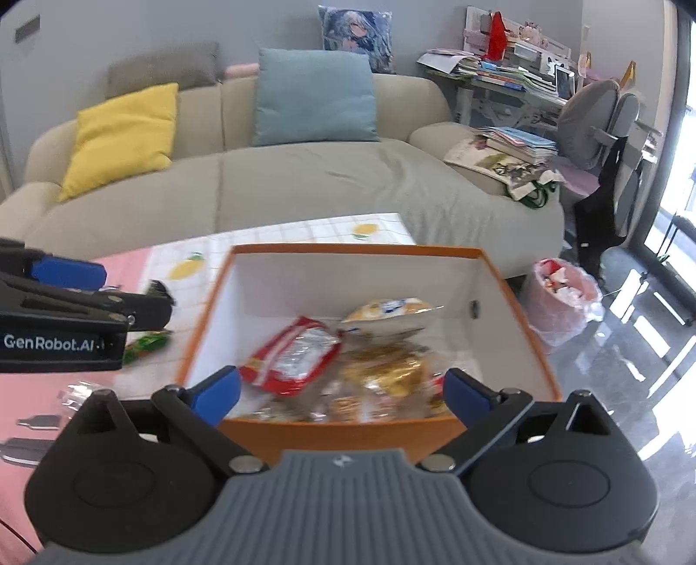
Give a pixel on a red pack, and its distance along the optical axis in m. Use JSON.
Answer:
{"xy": [292, 361], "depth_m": 0.319}

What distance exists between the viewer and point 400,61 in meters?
1.239

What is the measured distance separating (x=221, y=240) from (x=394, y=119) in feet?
3.277

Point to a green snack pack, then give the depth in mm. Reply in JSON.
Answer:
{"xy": [146, 343], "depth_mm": 354}

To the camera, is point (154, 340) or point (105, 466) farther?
point (154, 340)

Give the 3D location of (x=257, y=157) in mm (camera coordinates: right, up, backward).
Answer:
(-270, 420, -927)

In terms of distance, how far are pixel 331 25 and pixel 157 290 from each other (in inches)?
50.56

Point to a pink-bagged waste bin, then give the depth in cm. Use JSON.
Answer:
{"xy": [566, 300], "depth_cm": 74.5}

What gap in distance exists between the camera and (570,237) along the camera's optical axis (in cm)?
107.8

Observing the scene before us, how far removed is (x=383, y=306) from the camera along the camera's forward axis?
13.58 inches

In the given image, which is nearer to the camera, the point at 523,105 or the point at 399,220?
the point at 399,220

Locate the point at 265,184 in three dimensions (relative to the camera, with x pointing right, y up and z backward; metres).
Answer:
(-0.198, 0.272, -0.764)

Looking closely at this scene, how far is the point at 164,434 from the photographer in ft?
0.230

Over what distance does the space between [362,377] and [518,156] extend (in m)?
0.911

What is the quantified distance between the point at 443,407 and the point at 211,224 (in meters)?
0.594

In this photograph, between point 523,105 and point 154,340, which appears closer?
point 154,340

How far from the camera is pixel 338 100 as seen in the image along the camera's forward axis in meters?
1.013

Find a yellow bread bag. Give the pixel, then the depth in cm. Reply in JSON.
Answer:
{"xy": [387, 311], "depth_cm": 33.4}

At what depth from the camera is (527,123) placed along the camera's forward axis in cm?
105.3

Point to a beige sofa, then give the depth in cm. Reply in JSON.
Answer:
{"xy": [305, 183], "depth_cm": 75.7}

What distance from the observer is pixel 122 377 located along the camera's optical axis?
1.090ft

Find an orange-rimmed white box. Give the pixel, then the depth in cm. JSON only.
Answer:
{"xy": [348, 250], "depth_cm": 35.5}

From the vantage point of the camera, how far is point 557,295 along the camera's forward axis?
2.559ft
